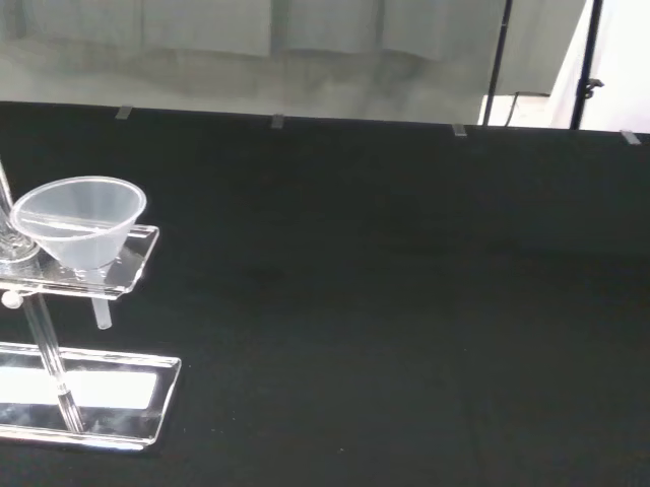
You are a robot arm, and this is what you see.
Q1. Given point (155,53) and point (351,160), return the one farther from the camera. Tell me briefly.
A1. Point (155,53).

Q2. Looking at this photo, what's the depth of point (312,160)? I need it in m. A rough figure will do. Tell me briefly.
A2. I'd say 0.9 meters.

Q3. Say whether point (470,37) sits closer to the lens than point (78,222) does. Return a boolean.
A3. false

